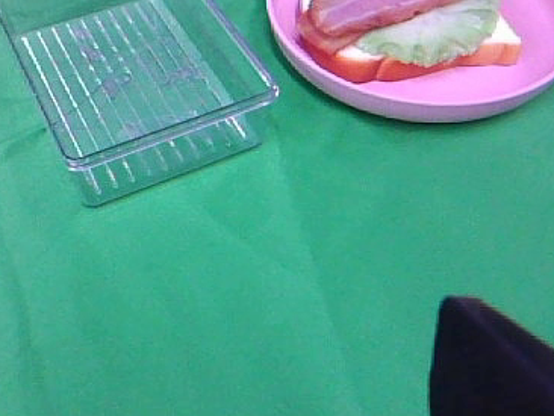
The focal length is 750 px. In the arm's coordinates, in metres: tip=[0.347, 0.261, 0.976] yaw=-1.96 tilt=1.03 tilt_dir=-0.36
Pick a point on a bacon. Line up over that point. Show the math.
Bacon: at (344, 12)
Where the gripper would land: below the image
Error right in the image ~ 0.096 m
Error up in the image ~ 0.339 m
Image right, in the arm's axes = (cos(yaw), sin(yaw)) = (cos(-1.96), sin(-1.96)) = (-0.379, -0.925)
Image up, in the arm's axes = (-sin(yaw), cos(yaw)) = (0.925, -0.379)
Move = error right * image right + error up * image up = 0.096 * (-0.379, -0.925) + 0.339 * (0.925, -0.379) = (0.277, -0.217) m
Goal = tip + move = (0.347, 0.261) + (0.277, -0.217) = (0.624, 0.044) m
Distance to move = sqrt(0.277**2 + (-0.217)**2) = 0.352 m
Already lined up (within 0.02 m)? 0.352 >= 0.02, so no
